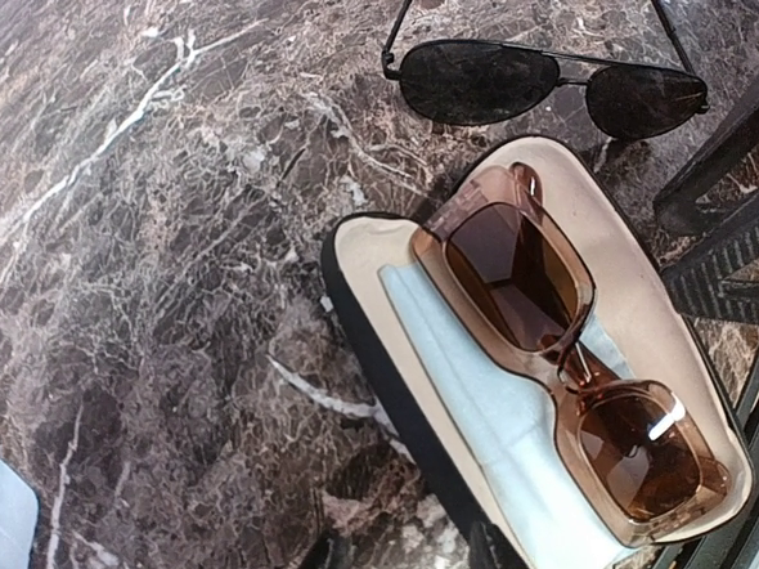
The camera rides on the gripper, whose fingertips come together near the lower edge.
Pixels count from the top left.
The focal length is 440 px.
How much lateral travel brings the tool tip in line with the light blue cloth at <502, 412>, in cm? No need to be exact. right 3 cm
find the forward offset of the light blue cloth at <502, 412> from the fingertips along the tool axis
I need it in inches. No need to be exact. 2 in
